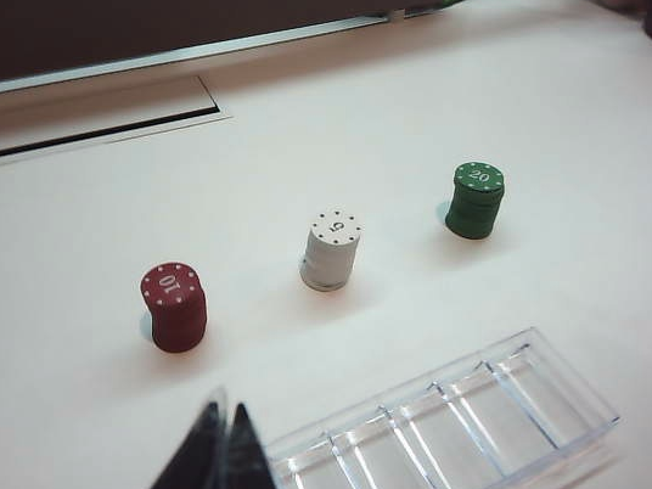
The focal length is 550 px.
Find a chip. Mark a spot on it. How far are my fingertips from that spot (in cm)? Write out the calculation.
Where the fingertips would meet: at (223, 426), depth: about 9.5 cm
Chip: at (479, 175), depth: about 45.6 cm
Ahead = object depth - fingertip depth = 45.6 - 9.5 = 36.1 cm
Right of the fingertips: about 17.5 cm
Down from the fingertips: about -6.2 cm
Total distance = sqrt(ahead^2 + right^2 + down^2) = sqrt(36.1^2 + 17.5^2 + (-6.2)^2) = 40.6 cm
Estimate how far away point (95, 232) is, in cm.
48.1
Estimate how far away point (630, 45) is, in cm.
75.4
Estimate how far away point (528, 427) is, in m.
0.348
